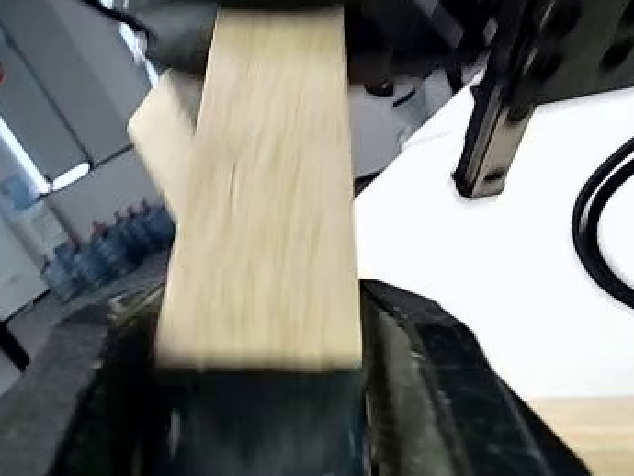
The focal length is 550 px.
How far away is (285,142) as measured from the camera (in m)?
0.102

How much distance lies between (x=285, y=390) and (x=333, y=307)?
0.56 inches

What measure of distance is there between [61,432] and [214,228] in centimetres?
4.3

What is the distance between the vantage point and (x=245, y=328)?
0.082 meters

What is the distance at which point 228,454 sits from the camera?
0.249 ft

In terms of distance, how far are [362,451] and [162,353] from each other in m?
0.032

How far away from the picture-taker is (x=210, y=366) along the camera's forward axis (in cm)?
7.9

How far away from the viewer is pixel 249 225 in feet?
0.302

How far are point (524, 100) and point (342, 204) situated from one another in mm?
64

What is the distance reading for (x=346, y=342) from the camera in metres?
0.082

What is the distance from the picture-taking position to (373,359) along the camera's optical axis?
3.20 inches

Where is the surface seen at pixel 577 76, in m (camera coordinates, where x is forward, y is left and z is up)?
(0.136, -0.061, 0.038)

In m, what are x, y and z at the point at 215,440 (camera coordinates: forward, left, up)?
(0.076, 0.014, -0.028)

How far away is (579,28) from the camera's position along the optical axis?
12.7 centimetres

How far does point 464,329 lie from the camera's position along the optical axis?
0.071 meters

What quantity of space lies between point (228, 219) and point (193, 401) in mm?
30

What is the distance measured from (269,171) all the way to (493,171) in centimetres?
7.9

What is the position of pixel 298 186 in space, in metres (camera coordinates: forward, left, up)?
(0.097, 0.003, 0.009)
